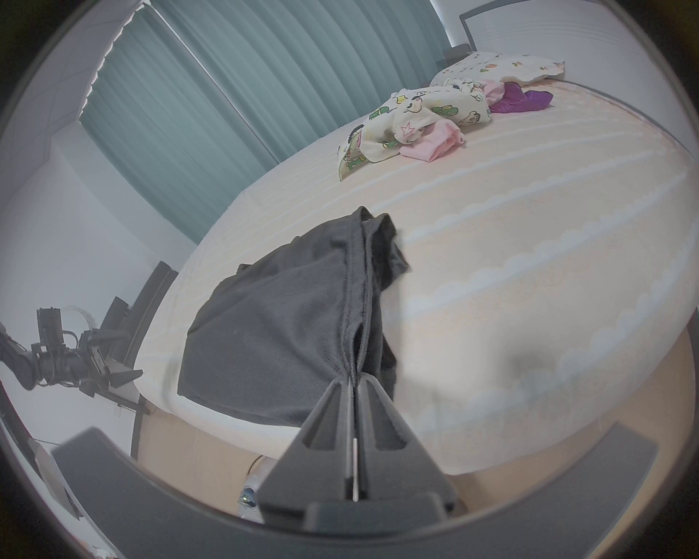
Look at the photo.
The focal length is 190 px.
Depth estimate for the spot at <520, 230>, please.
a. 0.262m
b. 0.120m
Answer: b.
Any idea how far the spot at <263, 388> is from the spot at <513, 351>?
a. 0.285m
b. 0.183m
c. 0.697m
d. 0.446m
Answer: b.
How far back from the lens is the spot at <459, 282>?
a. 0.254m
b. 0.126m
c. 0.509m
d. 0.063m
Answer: b.
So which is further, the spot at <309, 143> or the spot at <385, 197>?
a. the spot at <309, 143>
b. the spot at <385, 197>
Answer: a.
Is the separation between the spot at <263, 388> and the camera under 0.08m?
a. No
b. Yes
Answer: a.
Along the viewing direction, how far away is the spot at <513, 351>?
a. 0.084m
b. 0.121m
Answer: a.
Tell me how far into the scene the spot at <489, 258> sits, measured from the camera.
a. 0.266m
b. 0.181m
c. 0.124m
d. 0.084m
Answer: c.
